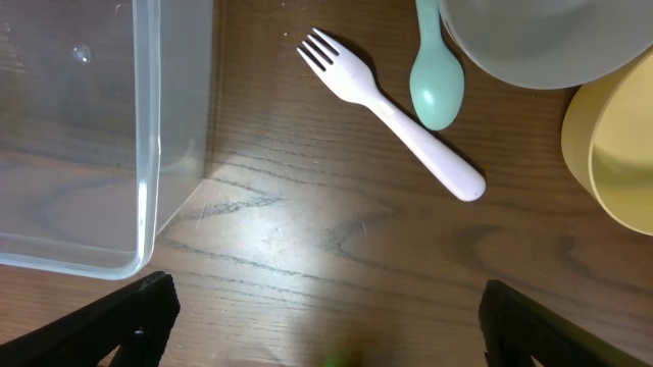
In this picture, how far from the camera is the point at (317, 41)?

Roughly 21 centimeters

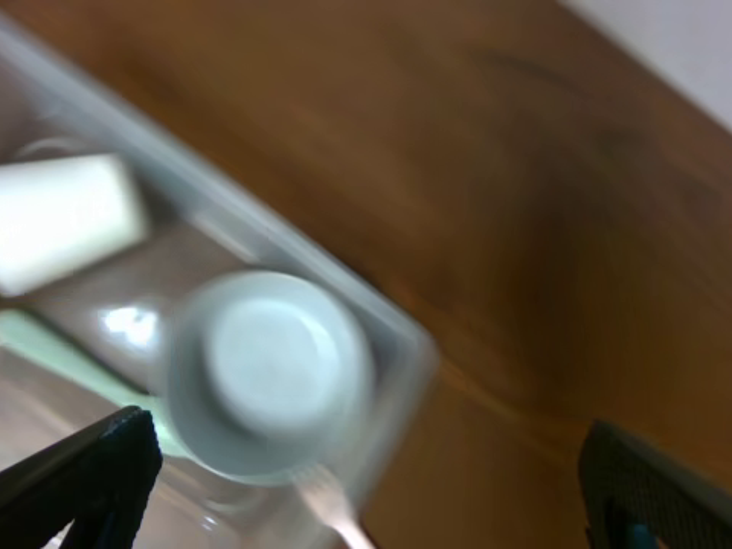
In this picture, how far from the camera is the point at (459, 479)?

Roughly 37 centimeters

